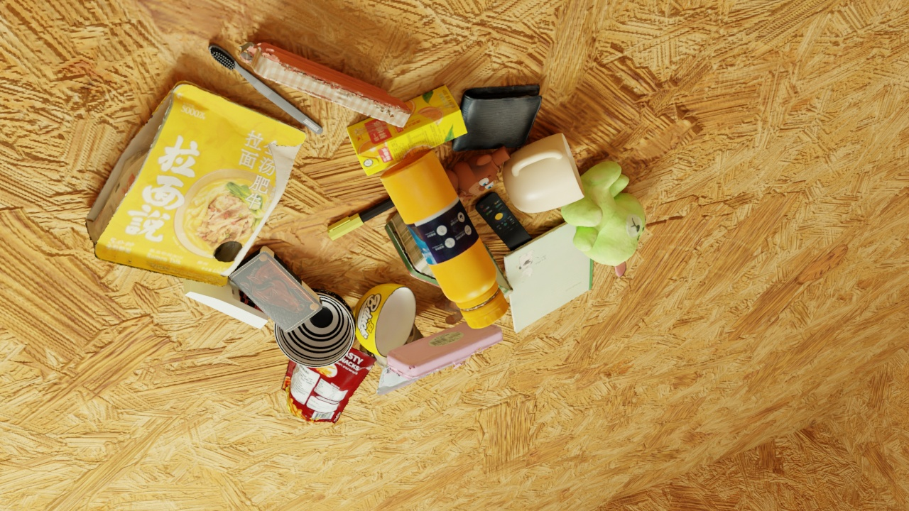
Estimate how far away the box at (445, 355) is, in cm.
106.9
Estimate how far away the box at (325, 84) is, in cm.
70.0
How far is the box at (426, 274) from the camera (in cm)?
97.0
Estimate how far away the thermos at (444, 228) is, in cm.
83.9
